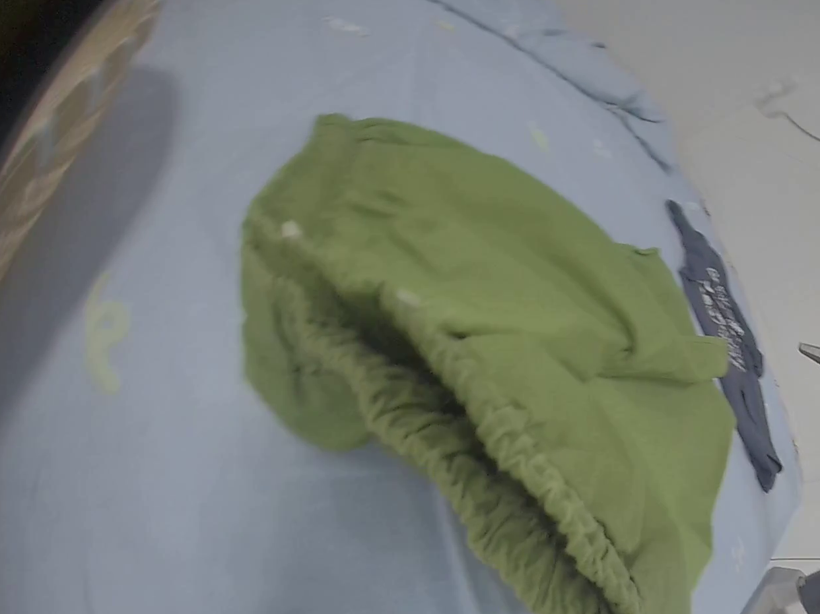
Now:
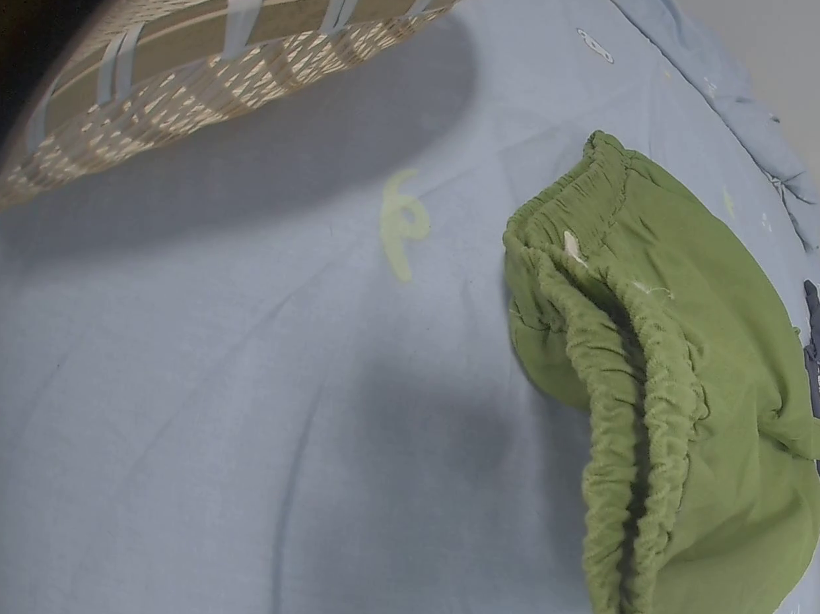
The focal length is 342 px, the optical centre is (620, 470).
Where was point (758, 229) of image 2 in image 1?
[591, 158]
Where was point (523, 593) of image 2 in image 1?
out of view
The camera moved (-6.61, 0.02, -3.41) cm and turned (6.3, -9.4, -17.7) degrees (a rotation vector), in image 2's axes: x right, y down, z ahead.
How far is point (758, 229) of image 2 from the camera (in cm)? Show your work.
In image 1: (591, 158)
Lens distortion: too large to triangulate
Depth by eye ≈ 45.2 cm
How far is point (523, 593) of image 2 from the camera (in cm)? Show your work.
In image 1: out of view, so can't triangulate
Depth by eye ≈ 13.2 cm
